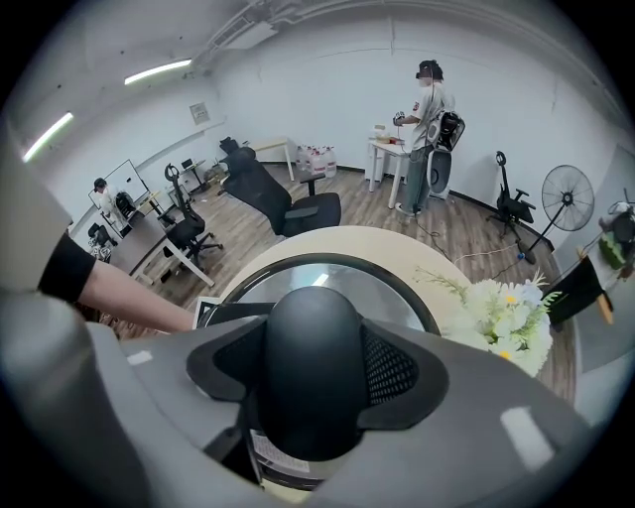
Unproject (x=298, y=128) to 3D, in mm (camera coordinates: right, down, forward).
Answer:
(-374, -2533, 2655)

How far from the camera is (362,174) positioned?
2.67 m

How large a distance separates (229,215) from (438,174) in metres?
2.94

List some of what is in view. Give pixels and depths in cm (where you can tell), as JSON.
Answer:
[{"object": "black domed handle", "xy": [310, 362], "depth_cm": 7.0}, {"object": "lid", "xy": [320, 280]}]

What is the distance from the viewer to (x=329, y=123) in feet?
7.54

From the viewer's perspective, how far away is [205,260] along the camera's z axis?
1707 millimetres

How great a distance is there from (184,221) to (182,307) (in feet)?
3.23

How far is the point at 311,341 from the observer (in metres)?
0.07

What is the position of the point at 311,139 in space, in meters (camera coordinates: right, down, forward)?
(-0.101, -2.272, 2.717)

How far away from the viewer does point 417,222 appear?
5.422ft

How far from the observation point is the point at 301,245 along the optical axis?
62.8 centimetres

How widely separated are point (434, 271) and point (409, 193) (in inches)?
57.80

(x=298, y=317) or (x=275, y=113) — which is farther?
(x=275, y=113)

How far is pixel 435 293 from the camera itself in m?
0.42

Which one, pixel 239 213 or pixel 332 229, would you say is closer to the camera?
pixel 332 229

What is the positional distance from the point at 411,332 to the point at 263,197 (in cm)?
125.4

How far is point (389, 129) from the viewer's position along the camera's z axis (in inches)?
74.38

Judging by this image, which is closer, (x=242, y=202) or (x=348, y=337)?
(x=348, y=337)
